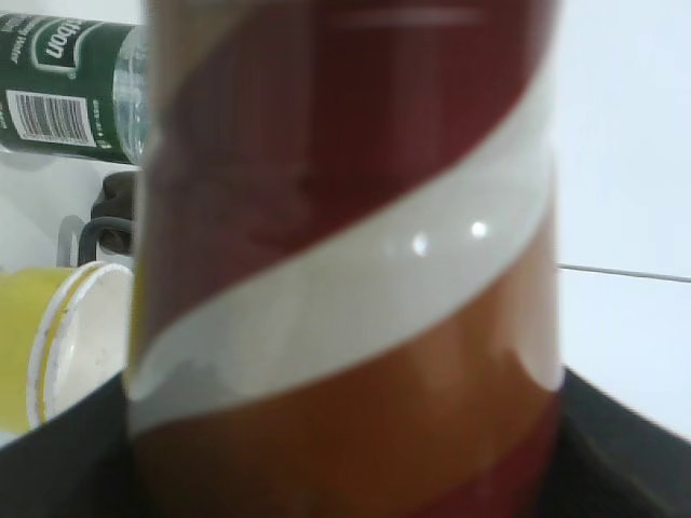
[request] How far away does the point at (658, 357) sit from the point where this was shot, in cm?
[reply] Roughly 56.6 cm
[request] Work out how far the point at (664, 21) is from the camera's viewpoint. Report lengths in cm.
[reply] Roughly 50.8 cm
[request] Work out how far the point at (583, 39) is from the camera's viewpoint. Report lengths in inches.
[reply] Roughly 20.0 in
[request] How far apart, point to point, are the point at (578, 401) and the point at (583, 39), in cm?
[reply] Roughly 51.5 cm
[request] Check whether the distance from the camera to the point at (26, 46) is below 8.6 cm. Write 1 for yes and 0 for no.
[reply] 0
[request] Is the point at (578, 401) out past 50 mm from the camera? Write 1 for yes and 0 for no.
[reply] 1
